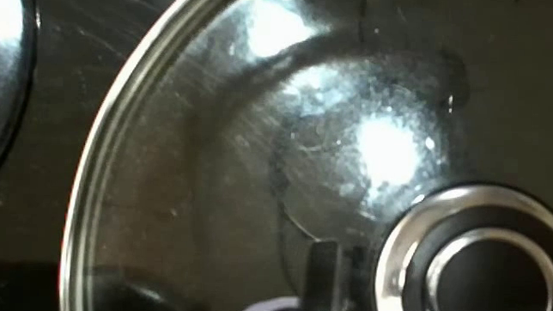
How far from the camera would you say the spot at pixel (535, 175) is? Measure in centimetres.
approximately 20.3 centimetres

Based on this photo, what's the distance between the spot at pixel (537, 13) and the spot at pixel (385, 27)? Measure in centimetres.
approximately 5.2 centimetres

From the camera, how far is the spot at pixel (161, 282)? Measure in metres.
approximately 0.221 metres

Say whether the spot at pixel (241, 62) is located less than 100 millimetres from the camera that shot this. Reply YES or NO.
NO

